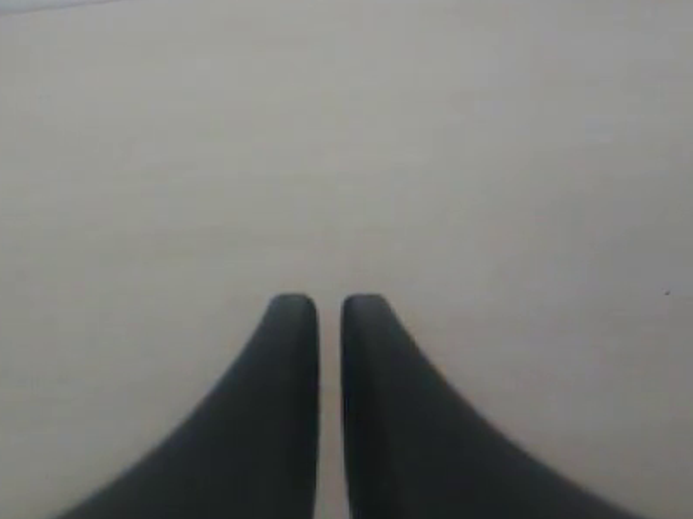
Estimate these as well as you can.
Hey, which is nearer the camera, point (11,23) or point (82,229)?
Going with point (82,229).

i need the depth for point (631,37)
Maybe 53.2 cm.

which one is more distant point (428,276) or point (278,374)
Point (428,276) is more distant.

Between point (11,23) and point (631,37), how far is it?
I'd say 44.1 cm.

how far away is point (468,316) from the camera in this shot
Depth: 36.6 cm.

